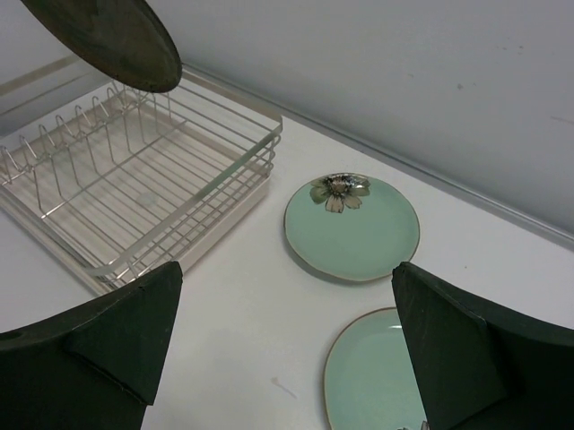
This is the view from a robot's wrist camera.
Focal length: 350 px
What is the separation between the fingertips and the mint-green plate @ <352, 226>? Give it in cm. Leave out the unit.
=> 39.4
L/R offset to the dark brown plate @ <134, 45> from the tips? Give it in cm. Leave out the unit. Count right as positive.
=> -19.6
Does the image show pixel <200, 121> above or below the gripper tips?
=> above
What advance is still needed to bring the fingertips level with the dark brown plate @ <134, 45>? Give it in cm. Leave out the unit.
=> 38.2
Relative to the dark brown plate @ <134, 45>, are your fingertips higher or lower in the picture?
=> lower
